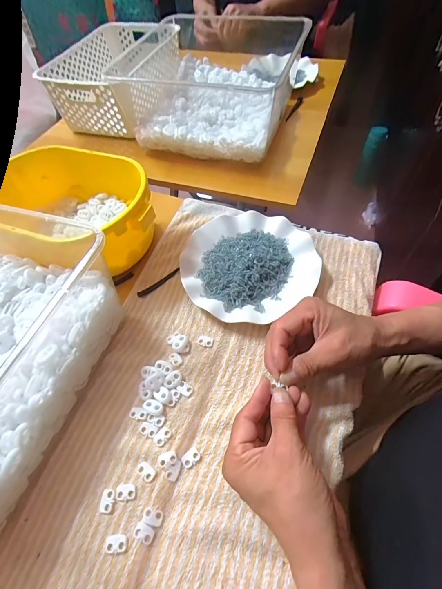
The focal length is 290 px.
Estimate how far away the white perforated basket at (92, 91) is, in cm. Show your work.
Edge pixels: (34, 77), (179, 28)
Real size ≈ 34.9 cm
Size in pixels = √((179 - 34)² + (77 - 28)²) = 153 px
Distance = focal length · real size / size in pixels = 290 · 34.9 / 153 = 66.2 cm
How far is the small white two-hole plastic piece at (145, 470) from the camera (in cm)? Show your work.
Edge pixels: (138, 464), (153, 479)
Real size ≈ 2.1 cm
Size in pixels = √((153 - 138)² + (479 - 464)²) = 21 px
Distance = focal length · real size / size in pixels = 290 · 2.1 / 21 = 29.0 cm
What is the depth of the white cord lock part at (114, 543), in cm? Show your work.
Edge pixels: (104, 544), (127, 544)
Real size ≈ 2.0 cm
Size in pixels = 127 - 104 = 23 px
Distance = focal length · real size / size in pixels = 290 · 2.0 / 23 = 25.2 cm
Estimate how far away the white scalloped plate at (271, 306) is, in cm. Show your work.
Edge pixels: (179, 268), (321, 268)
Real size ≈ 19.8 cm
Size in pixels = 321 - 179 = 142 px
Distance = focal length · real size / size in pixels = 290 · 19.8 / 142 = 40.4 cm
